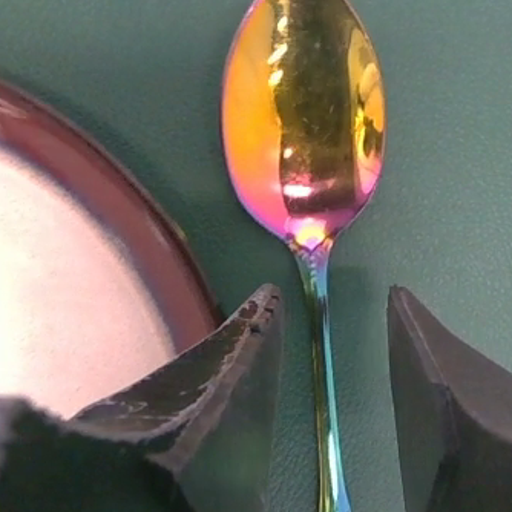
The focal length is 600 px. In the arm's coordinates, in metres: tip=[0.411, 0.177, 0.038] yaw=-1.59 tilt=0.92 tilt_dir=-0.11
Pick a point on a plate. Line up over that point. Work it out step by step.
Plate: pixel (20, 269)
Spot straight below the gripper: (330, 297)
Error right in the picture ~ -0.077 m
Error up in the picture ~ 0.008 m
Picture right, in the arm's axes = (cos(yaw), sin(yaw)) = (cos(-1.59), sin(-1.59)) = (-0.019, -1.000)
Picture up, in the arm's axes = (-sin(yaw), cos(yaw)) = (1.000, -0.019)
Move = error right * picture right + error up * picture up = -0.077 * (-0.019, -1.000) + 0.008 * (1.000, -0.019) = (0.009, 0.077) m
New position = tip + move = (0.411, 0.177) + (0.009, 0.077) = (0.420, 0.254) m
Distance to move = sqrt(0.009**2 + 0.077**2) = 0.078 m
Lined up before the move (within 0.02 m)? 0.078 >= 0.02, so no
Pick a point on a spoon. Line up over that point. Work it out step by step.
Spoon: pixel (302, 85)
Spot straight below the gripper: (330, 297)
Error right in the picture ~ -0.009 m
Error up in the picture ~ 0.051 m
Picture right, in the arm's axes = (cos(yaw), sin(yaw)) = (cos(-1.59), sin(-1.59)) = (-0.019, -1.000)
Picture up, in the arm's axes = (-sin(yaw), cos(yaw)) = (1.000, -0.019)
Move = error right * picture right + error up * picture up = -0.009 * (-0.019, -1.000) + 0.051 * (1.000, -0.019) = (0.051, 0.008) m
New position = tip + move = (0.411, 0.177) + (0.051, 0.008) = (0.462, 0.185) m
Distance to move = sqrt(0.051**2 + 0.008**2) = 0.052 m
Lined up before the move (within 0.02 m)? 0.052 >= 0.02, so no
